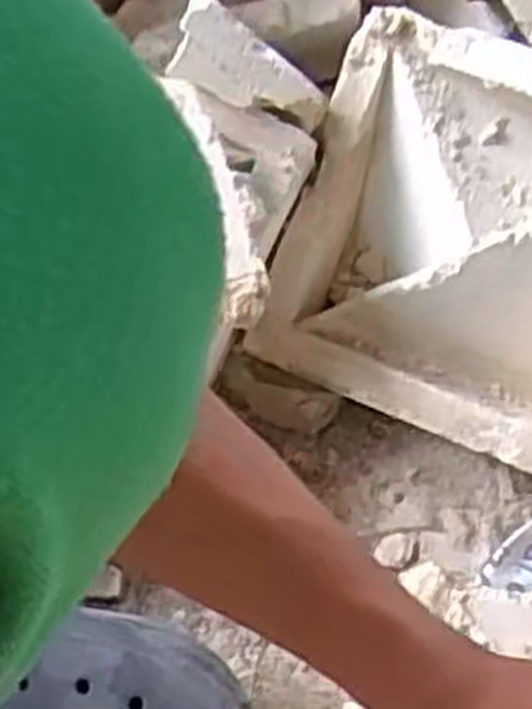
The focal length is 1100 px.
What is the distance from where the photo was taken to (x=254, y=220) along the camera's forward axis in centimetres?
54.4

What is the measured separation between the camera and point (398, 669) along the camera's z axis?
340 mm

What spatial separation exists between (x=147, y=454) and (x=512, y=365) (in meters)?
0.46

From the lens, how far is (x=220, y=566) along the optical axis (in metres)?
0.35

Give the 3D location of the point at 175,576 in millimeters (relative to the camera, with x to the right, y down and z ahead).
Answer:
(-30, 74, 361)

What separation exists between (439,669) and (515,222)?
31.4 cm

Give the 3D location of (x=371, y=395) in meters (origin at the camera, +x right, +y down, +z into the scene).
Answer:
(0.057, 0.022, 0.589)

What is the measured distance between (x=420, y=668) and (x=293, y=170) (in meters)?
0.30

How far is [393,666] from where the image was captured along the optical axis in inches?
13.42

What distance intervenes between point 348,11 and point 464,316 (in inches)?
7.63

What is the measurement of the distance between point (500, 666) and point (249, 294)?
0.24m

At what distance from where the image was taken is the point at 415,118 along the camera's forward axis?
1.945 ft

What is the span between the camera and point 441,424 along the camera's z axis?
58.3cm

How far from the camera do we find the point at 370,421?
25.18 inches

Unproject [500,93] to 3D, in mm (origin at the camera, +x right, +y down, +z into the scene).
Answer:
(121, -132, 574)

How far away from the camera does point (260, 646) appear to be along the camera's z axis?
0.59 m

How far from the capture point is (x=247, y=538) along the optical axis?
13.57 inches
